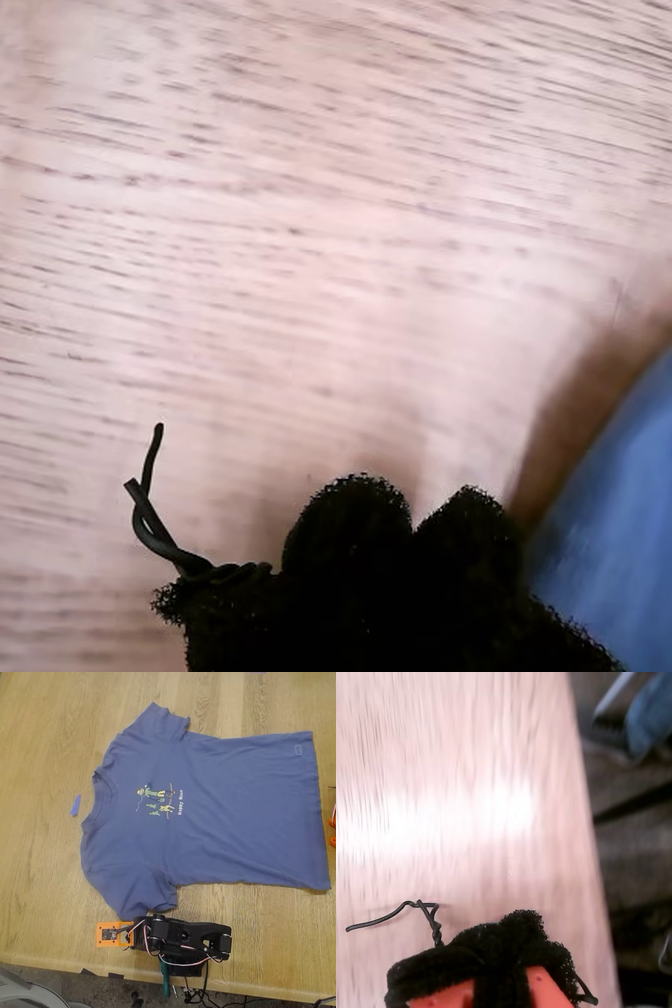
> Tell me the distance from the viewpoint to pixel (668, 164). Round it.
4 inches
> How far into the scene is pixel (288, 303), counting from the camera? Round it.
4 inches
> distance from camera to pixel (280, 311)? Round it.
4 inches
